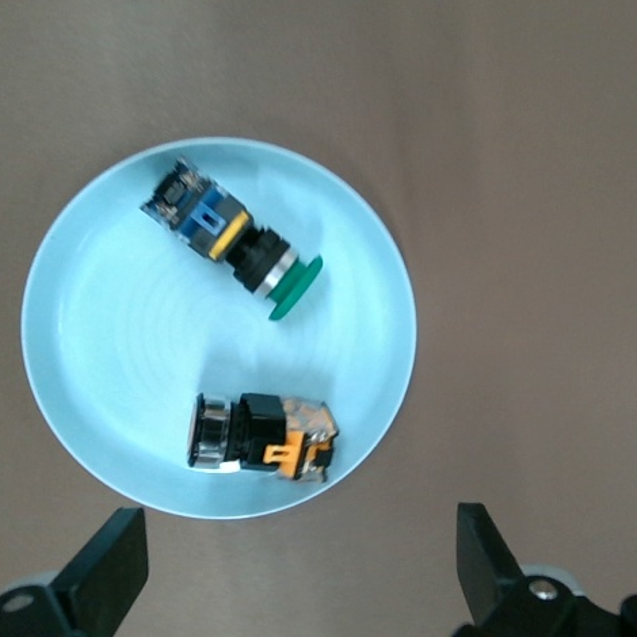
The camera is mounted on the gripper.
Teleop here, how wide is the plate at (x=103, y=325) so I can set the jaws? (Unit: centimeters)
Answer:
18.5 cm
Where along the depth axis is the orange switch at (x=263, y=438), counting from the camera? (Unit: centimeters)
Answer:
24.1 cm
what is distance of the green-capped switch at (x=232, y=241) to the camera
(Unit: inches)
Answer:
8.8 in
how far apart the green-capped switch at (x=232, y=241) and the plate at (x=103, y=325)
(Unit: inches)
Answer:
3.4 in
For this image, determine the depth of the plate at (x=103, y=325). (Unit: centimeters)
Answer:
25.8 cm
